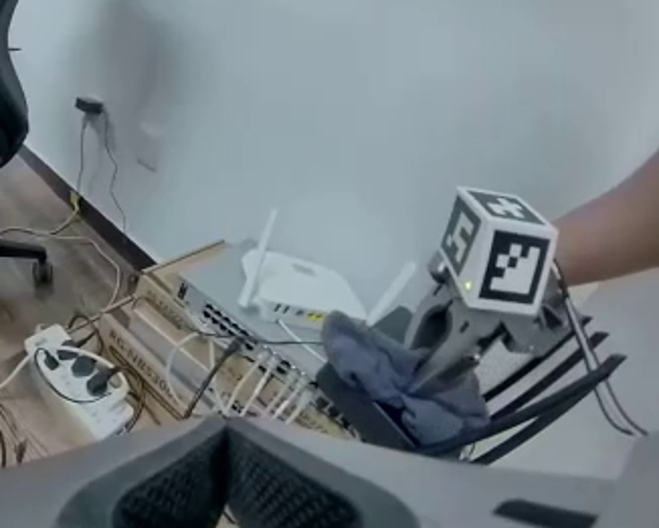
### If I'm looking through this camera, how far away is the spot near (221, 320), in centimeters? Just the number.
36.7

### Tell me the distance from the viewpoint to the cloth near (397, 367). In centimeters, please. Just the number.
30.5

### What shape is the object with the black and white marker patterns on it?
A cube

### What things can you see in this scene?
Router, network gear, cables, power strip, cardboard boxes, cloth, marker cube, gripper, someone's arm, part of a chair, wall plug

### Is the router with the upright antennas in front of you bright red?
No, the router with the antennas is white.

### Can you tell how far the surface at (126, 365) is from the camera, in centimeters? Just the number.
42.0

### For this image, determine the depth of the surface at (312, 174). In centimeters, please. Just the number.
55.7

